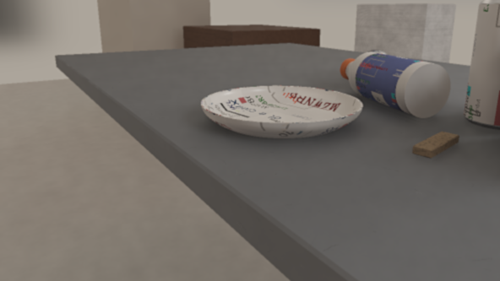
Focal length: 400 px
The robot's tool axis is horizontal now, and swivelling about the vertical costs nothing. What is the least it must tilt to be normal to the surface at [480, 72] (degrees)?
0°
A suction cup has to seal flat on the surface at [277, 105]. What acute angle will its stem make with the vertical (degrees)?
2°
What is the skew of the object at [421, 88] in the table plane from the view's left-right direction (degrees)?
74°
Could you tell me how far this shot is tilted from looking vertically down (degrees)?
71°
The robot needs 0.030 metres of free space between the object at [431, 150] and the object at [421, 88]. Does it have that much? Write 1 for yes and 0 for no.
1
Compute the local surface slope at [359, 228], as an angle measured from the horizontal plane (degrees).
0°
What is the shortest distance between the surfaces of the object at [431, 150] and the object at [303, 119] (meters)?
0.061 metres
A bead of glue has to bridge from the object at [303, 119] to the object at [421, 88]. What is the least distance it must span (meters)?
0.040 metres
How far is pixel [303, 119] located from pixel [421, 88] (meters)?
0.128 metres
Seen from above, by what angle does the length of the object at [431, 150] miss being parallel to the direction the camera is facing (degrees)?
48°
